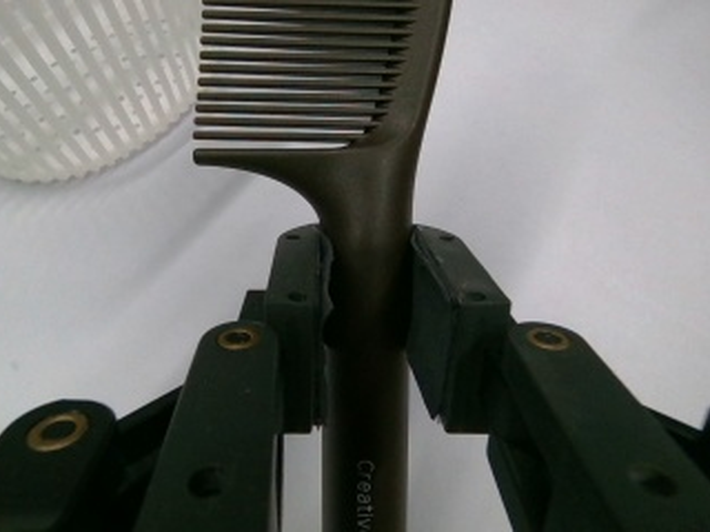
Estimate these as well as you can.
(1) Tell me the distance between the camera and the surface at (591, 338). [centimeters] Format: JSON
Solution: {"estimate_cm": 17.0}
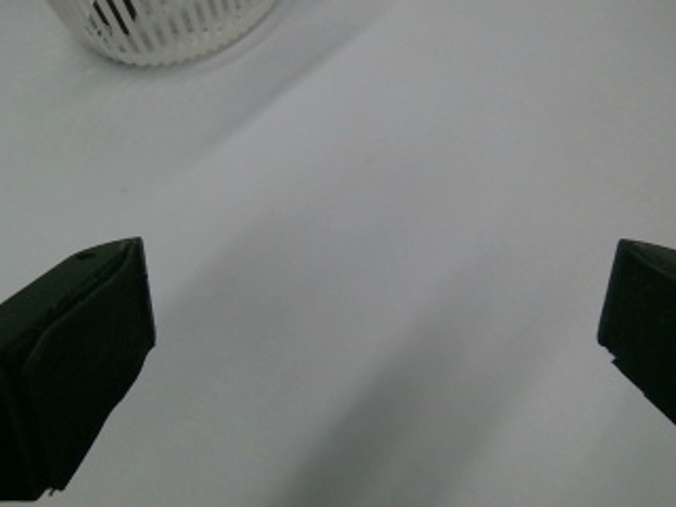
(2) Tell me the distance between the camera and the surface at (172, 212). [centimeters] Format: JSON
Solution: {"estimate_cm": 19.8}
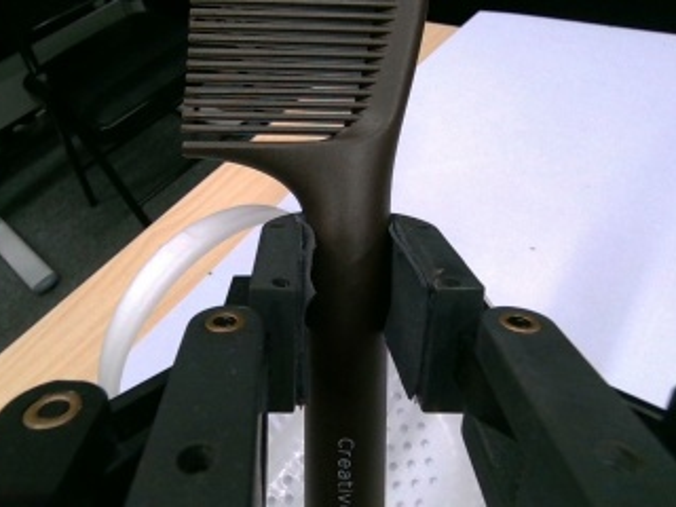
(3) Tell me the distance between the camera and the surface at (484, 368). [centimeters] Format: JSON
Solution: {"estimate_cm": 7.3}
